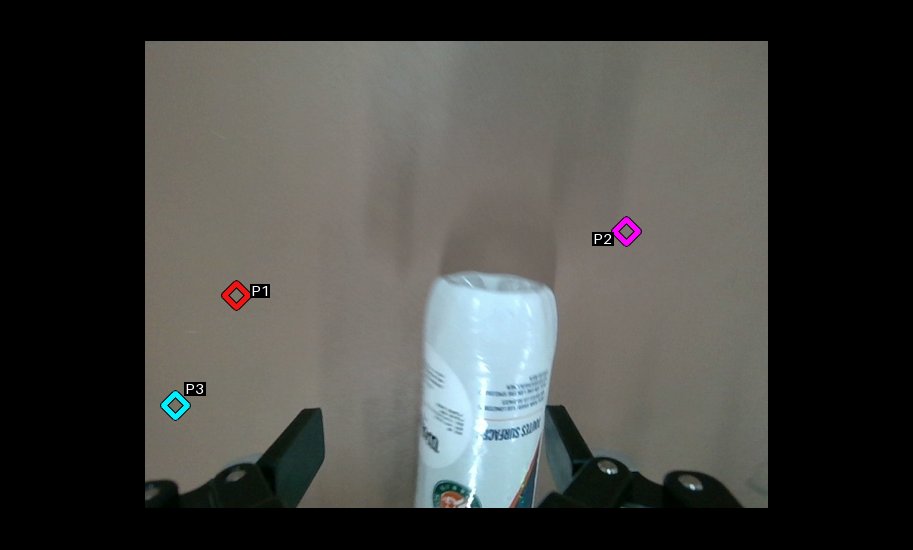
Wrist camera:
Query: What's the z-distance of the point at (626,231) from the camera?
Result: 9.8 inches.
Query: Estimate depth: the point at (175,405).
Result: 10.8 inches.
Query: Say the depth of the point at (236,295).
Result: 10.2 inches.
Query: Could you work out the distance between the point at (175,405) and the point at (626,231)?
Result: 13.5 inches.
